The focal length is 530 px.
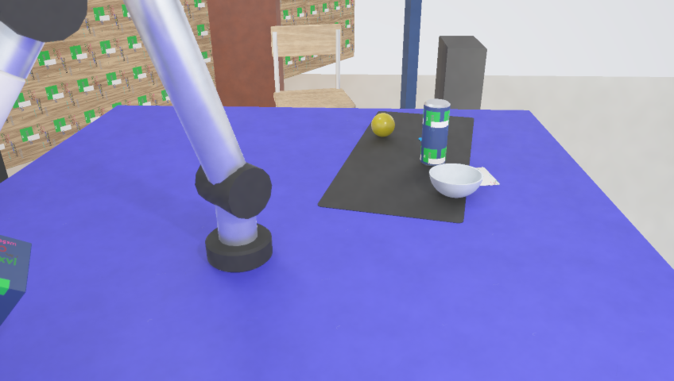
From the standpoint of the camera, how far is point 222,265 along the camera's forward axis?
29.99 inches

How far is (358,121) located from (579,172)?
55.5cm

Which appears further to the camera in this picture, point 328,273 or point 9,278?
point 328,273

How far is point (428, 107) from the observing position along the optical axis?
1.061 metres

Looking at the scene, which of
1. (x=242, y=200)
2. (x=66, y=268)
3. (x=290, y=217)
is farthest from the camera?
(x=290, y=217)

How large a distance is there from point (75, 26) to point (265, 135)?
81.8cm

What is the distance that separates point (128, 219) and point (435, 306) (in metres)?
0.547

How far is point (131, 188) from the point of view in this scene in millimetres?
1028

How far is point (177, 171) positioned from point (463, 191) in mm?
580

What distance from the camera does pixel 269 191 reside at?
29.79 inches

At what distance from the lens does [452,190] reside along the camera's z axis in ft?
3.115

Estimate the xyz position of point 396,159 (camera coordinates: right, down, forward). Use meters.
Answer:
(0.129, -0.066, 1.149)

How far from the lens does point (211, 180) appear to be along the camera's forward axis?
721mm

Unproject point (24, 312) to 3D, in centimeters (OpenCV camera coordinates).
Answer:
(-40.7, 15.9, 68.9)

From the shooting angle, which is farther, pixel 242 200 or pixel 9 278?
pixel 242 200

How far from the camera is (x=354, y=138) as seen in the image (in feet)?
4.185

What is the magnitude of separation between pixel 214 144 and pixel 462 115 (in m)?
0.915

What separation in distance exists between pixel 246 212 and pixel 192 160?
0.468 meters

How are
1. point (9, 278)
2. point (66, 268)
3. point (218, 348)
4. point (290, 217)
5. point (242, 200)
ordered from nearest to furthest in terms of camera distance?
1. point (9, 278)
2. point (218, 348)
3. point (242, 200)
4. point (66, 268)
5. point (290, 217)

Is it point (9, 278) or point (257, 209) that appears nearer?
point (9, 278)

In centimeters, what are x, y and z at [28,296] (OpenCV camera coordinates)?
(-42.0, 14.4, 72.0)

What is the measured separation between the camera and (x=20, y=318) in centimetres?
67.8

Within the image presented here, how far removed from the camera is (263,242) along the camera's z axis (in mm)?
776
